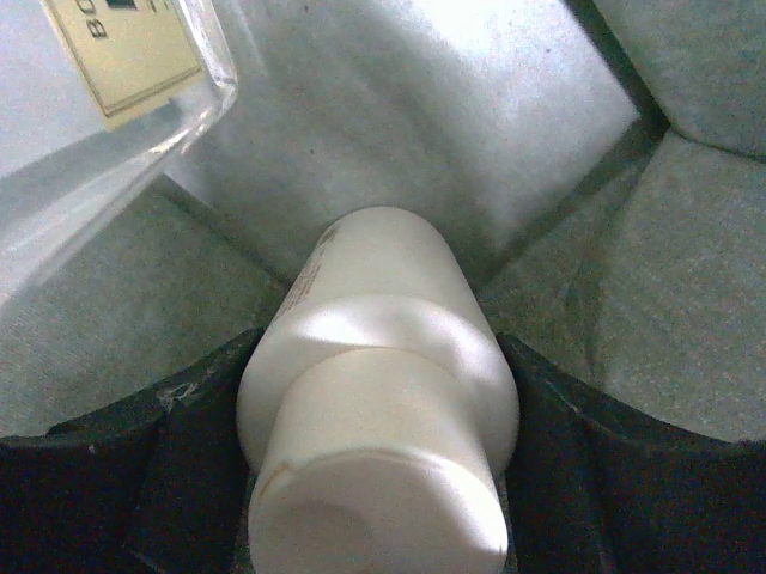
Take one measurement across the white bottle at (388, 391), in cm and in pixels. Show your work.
Real span ≈ 6.3 cm
Edges: (239, 391), (515, 391)
Apparent span = 515 − 239 = 276 px
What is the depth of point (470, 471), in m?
0.074
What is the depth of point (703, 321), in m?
0.139
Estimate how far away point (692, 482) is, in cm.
5.2
